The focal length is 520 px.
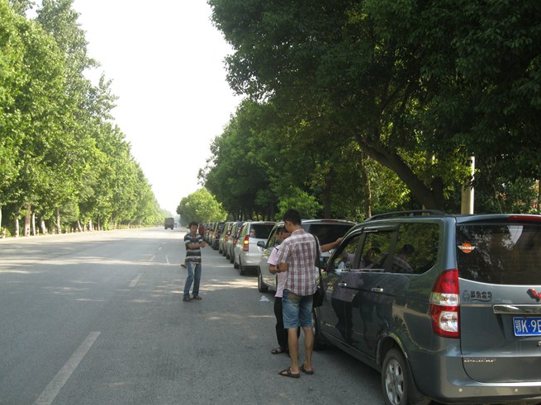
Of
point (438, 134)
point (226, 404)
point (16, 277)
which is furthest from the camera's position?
point (16, 277)

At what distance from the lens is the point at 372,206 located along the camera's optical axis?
29.1 meters

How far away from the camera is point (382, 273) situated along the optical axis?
5.04m

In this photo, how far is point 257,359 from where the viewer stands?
645 cm

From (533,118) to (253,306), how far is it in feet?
20.2

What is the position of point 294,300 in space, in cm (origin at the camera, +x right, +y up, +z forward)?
(27, -109, 583)

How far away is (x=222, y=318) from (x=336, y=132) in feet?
31.2

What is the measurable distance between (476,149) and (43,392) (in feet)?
21.9

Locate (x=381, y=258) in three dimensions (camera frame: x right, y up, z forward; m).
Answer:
(1.11, -0.56, 5.24)

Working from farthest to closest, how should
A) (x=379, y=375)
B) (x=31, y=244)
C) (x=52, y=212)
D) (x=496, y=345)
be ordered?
(x=52, y=212) > (x=31, y=244) > (x=379, y=375) > (x=496, y=345)

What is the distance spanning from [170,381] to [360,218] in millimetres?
24651

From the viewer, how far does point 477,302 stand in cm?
397

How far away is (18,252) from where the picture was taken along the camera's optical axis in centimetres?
2515

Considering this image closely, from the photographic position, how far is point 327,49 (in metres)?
11.6

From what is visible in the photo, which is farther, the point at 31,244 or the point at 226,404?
the point at 31,244

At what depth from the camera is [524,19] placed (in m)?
7.29

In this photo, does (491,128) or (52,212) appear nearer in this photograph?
(491,128)

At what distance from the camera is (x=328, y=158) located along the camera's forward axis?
800 inches

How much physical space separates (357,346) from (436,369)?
59.5 inches

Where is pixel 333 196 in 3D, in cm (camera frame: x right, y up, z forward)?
(306, 28, 2548)

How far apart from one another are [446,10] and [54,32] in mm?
51123

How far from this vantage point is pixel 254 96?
15478 millimetres

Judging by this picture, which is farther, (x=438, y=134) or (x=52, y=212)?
(x=52, y=212)
